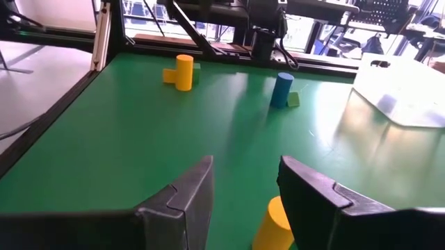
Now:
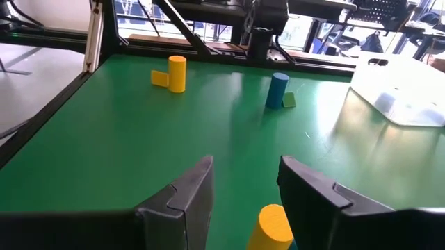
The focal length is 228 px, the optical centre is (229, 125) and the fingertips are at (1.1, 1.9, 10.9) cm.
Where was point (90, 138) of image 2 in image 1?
[99, 135]
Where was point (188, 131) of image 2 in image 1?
[194, 129]
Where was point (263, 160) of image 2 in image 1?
[265, 158]
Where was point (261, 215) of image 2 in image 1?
[270, 205]
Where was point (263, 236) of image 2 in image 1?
[273, 225]
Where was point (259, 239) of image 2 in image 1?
[269, 229]
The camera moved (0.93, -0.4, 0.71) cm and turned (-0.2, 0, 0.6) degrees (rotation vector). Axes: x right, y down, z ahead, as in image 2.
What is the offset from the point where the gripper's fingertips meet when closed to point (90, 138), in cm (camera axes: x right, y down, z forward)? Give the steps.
Match in image 1: (99, 135)
Lens distortion: small
With the camera's turn undone = (99, 135) rotated by (0.2, 0, -0.6) degrees = (99, 136)
Disparity in x = 99 − 90 = 9 px, too small to triangulate
Depth by eye ≈ 29.2 cm
Right of the camera ≈ -18.0 cm
Down from the camera ≈ 1.7 cm
Offset = (right, down, depth) − fingertips = (-18.0, 1.7, 29.2) − (1.1, 1.9, 10.9) = (-19.1, -0.2, 18.3) cm
Is that point where the fingertips would close? no
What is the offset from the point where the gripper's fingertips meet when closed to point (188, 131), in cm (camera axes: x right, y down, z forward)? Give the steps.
Match in image 1: (194, 129)
Lens distortion: small
With the camera's turn undone = (194, 129) rotated by (0.2, 0, -0.6) degrees = (194, 129)
Disparity in x = 194 − 188 = 6 px, too small to triangulate
Depth by eye ≈ 33.2 cm
Right of the camera = (x − centre x) × depth / focal length = (188 − 229) × 33.2 / 228 = -6.0 cm
Down from the camera = (y − centre y) × depth / focal length = (131 − 125) × 33.2 / 228 = 0.9 cm
Offset = (right, down, depth) − fingertips = (-6.0, 0.9, 33.2) − (1.1, 1.9, 10.9) = (-7.1, -1.0, 22.3) cm
Is that point where the fingertips would close? no
